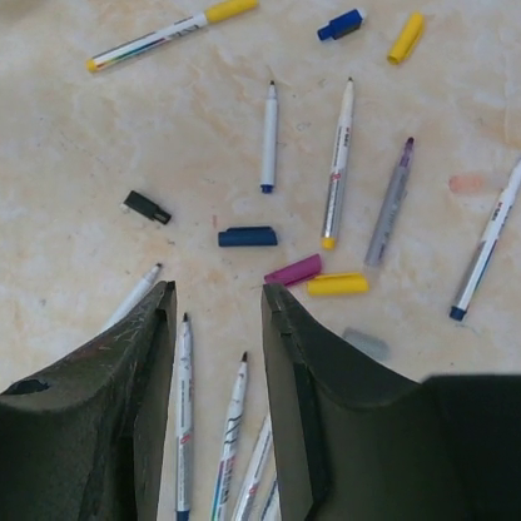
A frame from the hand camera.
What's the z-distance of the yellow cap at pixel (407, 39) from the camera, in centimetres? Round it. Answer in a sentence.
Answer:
Measured from the camera, the yellow cap at pixel (407, 39) is 37cm away.
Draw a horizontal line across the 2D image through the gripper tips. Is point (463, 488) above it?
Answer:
No.
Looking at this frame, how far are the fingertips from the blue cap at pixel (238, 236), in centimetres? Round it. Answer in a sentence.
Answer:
The Euclidean distance from the gripper fingertips to the blue cap at pixel (238, 236) is 20cm.
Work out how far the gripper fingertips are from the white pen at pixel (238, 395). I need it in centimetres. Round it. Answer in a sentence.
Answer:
From the fingertips, the distance to the white pen at pixel (238, 395) comes to 20cm.
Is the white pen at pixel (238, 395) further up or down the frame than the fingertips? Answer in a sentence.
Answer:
In the frame, the white pen at pixel (238, 395) appears further down.
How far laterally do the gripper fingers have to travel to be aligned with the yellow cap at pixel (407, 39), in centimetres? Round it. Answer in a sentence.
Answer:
Compared with the fingertips, the yellow cap at pixel (407, 39) sits off to the side by 14cm to the right.
